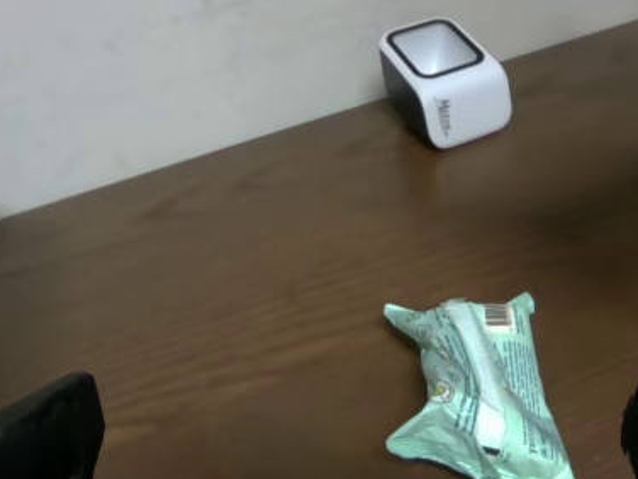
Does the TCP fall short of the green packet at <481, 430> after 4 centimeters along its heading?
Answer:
yes
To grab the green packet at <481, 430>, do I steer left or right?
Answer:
right
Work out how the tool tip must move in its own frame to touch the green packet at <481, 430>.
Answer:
right: 5.2 centimeters, down: 11.2 centimeters, forward: 9.5 centimeters
